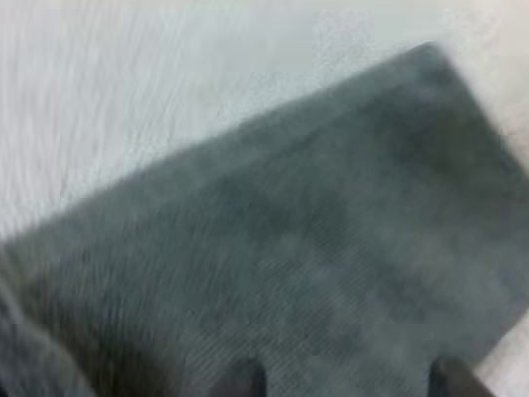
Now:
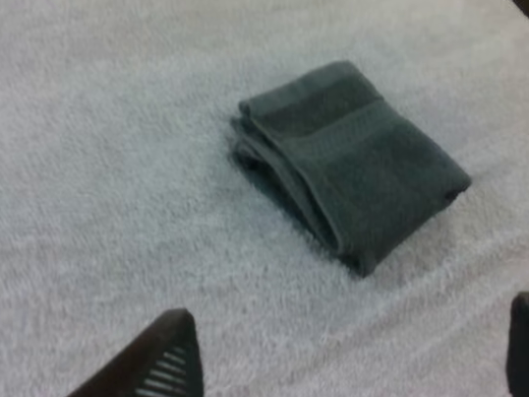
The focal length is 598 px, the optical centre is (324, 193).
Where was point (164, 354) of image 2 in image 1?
on the gripper
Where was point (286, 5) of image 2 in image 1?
out of view
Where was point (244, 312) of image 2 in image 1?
out of view
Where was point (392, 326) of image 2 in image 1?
out of view
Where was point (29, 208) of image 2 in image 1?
out of view
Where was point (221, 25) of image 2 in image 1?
out of view
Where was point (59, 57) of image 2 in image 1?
out of view
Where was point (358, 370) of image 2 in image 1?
out of view
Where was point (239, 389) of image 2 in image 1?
out of view
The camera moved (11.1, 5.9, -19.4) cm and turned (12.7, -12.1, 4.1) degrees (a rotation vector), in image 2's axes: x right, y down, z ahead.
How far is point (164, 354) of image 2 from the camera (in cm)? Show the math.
Same point in image 1: it moves with the camera, so can't triangulate
Estimated depth ≈ 9.0 cm
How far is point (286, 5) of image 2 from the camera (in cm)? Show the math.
Same point in image 1: out of view, so can't triangulate
Estimated depth ≈ 54.5 cm
